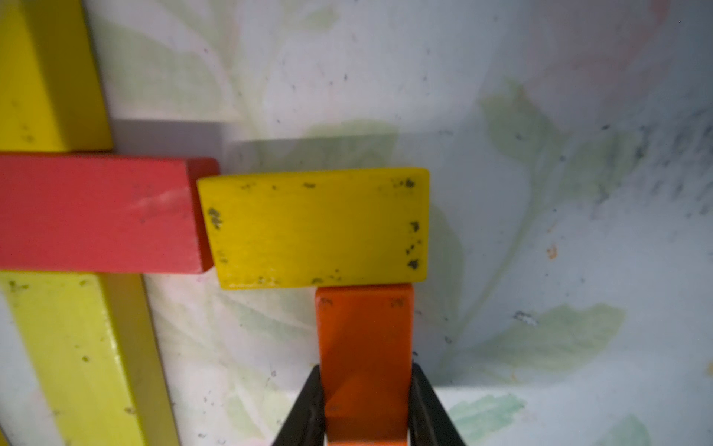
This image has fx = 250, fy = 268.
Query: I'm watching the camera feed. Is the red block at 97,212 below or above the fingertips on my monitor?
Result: above
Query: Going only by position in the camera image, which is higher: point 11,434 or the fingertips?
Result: the fingertips
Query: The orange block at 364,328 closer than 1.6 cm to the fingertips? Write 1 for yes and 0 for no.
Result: 0
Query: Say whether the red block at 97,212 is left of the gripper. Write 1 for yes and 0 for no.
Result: 1
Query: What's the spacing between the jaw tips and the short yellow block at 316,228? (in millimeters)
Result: 60 mm
